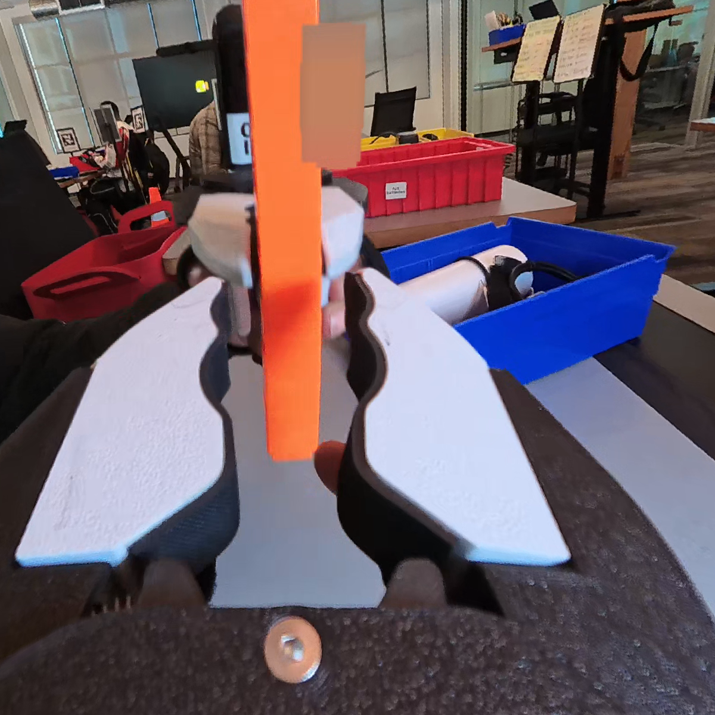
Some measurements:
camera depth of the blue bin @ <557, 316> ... 0.472 m
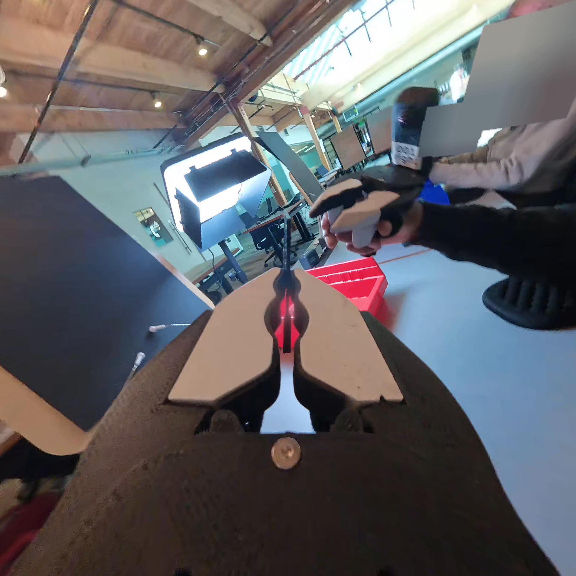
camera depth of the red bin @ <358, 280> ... 0.592 m
